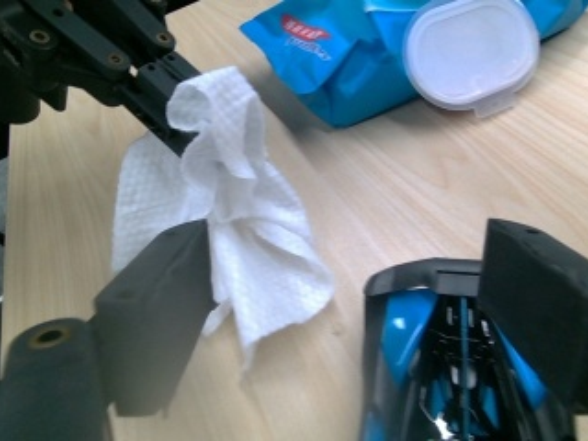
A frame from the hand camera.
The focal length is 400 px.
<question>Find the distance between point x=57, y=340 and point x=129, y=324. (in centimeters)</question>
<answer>1.0</answer>
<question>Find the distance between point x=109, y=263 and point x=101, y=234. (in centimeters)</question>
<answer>2.6</answer>
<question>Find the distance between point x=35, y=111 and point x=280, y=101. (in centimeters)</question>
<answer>14.8</answer>
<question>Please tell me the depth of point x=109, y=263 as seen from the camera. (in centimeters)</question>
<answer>22.8</answer>
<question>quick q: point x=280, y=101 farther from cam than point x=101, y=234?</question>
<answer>yes</answer>
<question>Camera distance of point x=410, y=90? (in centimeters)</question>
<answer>23.7</answer>
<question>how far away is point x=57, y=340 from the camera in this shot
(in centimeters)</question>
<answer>6.3</answer>
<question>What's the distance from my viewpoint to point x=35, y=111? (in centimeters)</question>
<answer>21.9</answer>
